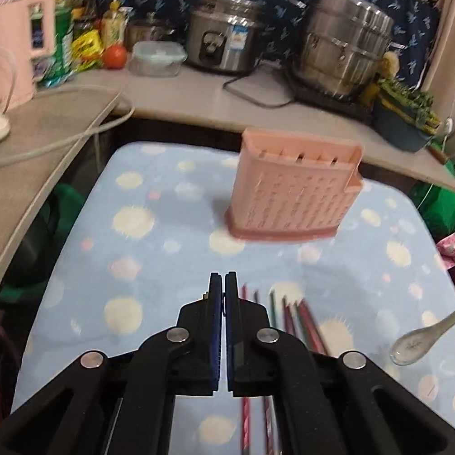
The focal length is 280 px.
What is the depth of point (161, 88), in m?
0.648
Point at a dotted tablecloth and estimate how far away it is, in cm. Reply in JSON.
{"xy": [141, 299], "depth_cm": 30.6}
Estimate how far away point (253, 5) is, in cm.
66.0
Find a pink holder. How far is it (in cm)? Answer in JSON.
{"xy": [293, 197], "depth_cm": 35.0}
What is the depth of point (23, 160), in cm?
33.7
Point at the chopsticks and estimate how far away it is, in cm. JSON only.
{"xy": [295, 321], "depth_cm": 31.5}
